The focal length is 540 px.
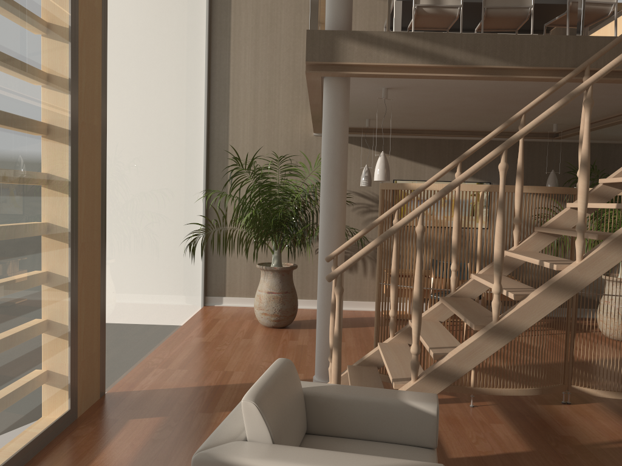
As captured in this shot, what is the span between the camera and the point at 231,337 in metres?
5.79

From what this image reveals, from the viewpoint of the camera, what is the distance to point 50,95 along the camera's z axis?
311cm

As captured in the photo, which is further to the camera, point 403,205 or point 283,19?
point 283,19

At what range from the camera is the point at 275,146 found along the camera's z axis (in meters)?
7.32

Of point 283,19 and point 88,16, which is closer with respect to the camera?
point 88,16

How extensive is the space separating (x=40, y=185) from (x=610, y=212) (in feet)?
19.6

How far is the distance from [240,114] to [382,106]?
2470 millimetres

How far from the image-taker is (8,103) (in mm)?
2699

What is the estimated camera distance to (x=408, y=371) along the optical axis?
3171mm

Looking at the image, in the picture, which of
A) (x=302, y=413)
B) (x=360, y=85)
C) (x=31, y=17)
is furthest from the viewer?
(x=360, y=85)

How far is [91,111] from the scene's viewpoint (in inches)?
144

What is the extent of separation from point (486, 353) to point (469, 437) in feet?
3.00

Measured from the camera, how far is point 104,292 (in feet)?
13.0

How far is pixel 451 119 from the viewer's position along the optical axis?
6239mm

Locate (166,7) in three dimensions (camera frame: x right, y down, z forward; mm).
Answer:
(-1429, -2235, 5334)

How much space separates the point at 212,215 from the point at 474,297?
14.7 ft

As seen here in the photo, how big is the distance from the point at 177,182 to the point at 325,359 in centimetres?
286

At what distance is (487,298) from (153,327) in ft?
13.4

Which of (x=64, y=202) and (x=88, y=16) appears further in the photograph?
(x=88, y=16)

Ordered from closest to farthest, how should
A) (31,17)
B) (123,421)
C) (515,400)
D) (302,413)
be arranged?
1. (302,413)
2. (31,17)
3. (123,421)
4. (515,400)

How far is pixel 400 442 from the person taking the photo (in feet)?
8.11

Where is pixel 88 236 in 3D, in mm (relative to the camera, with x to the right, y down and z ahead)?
(-1515, 27, 3666)

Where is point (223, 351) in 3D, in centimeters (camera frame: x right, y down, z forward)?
(-85, 115, 523)
